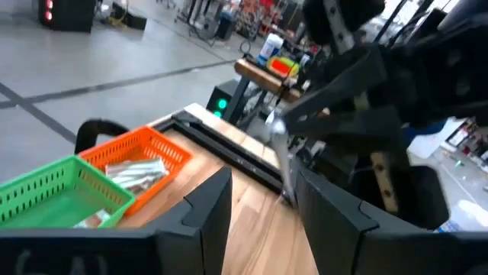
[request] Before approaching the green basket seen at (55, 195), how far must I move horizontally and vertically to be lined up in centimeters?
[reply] 26.9 cm left, then 13.0 cm down
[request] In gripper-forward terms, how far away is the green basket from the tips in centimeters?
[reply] 18.8 cm
